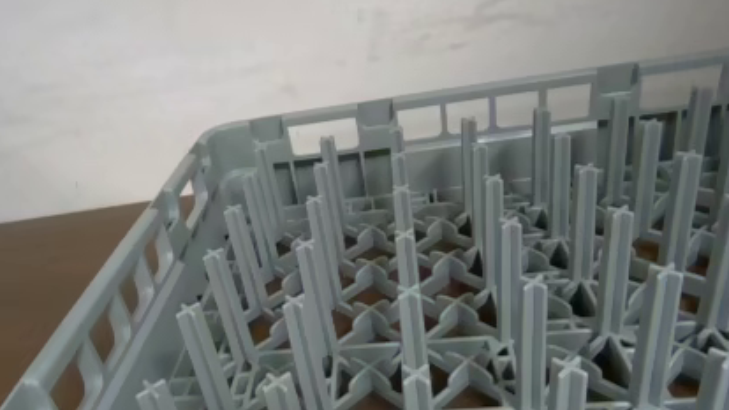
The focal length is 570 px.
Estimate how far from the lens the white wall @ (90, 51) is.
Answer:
568 millimeters.
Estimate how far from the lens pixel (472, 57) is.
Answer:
589 millimeters.
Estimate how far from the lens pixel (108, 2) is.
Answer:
549 millimeters.
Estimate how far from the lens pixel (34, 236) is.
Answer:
595 millimeters.
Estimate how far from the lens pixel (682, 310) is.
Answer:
354 millimeters.
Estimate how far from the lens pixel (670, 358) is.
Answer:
275 millimeters.
